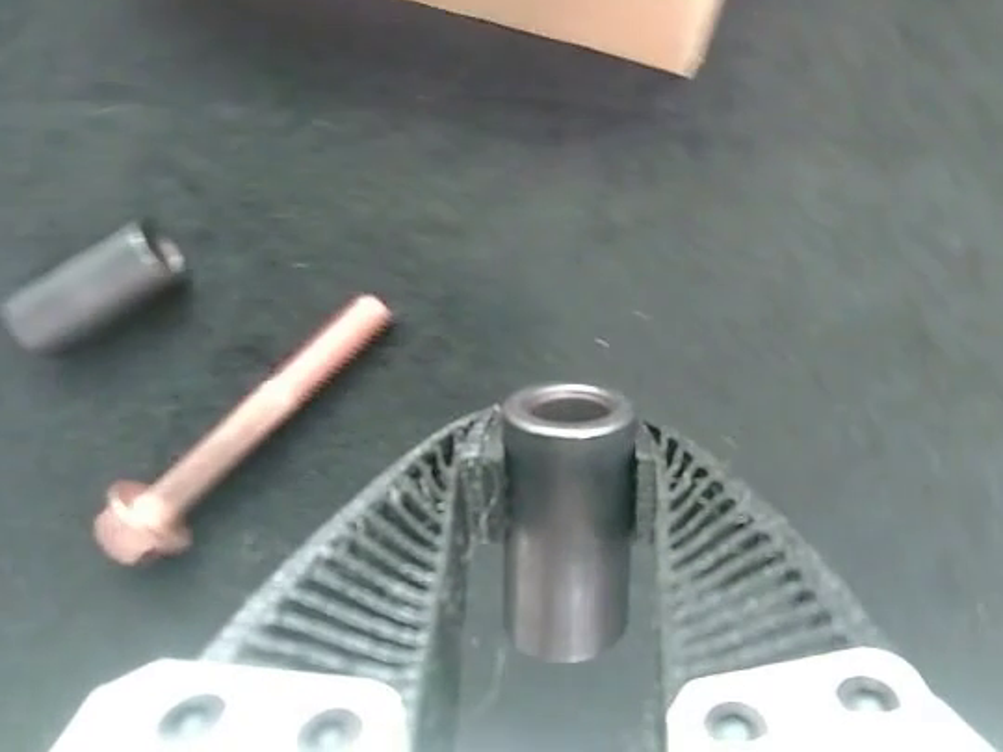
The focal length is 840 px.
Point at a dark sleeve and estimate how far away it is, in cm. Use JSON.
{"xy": [567, 518], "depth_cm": 11.9}
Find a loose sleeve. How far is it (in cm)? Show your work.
Position in the image: (93, 288)
Edge pixels: (74, 255), (111, 321)
Size in pixels = sqrt((111 - 74)^2 + (321 - 255)^2) = 76 px
Physical size: about 1.8 cm
Depth = focal length * physical size / size in pixels = 840 * 1.8 / 76 = 19.9 cm
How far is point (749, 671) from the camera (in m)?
0.08
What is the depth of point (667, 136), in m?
0.21
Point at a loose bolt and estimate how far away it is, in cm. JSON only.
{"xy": [244, 427], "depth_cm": 19.4}
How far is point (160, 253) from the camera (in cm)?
20.2
